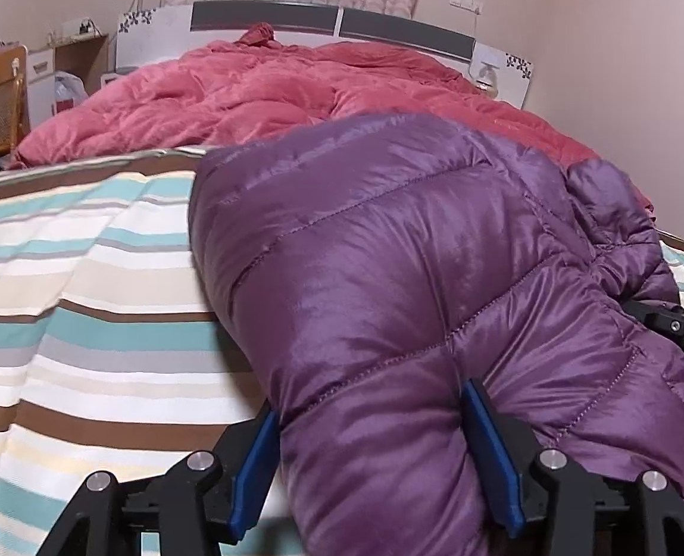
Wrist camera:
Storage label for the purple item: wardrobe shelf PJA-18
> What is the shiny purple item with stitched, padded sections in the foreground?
It is a puffer jacket.
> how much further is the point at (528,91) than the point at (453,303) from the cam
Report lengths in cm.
213.3
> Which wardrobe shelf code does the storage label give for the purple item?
The label gives wardrobe shelf PJA-18.
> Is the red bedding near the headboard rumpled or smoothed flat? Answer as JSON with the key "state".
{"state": "rumpled"}
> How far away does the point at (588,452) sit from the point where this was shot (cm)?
9.3
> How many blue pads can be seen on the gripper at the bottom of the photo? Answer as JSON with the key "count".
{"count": 2}
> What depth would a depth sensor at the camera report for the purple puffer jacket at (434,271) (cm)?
13.0
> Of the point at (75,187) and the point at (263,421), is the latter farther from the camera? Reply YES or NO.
NO
